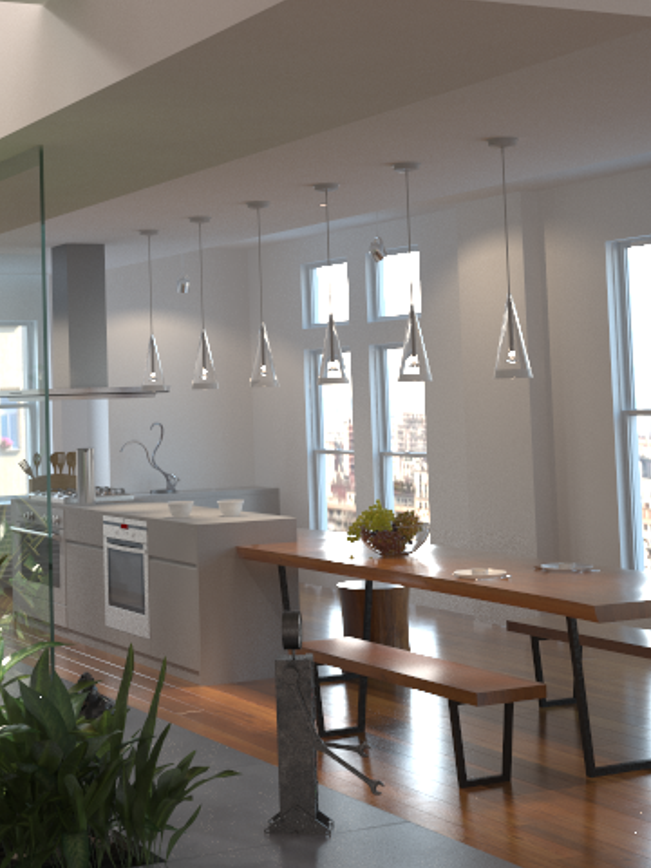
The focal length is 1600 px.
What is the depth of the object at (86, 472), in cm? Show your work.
Opposite edges: (83, 447), (86, 504)
Actual size ~ 36.6 cm
Apparent size = sqrt((86 - 83)**2 + (504 - 447)**2) = 57 px
Depth = focal length * actual size / apparent size = 1600 * 36.6 / 57 = 1027.4 cm
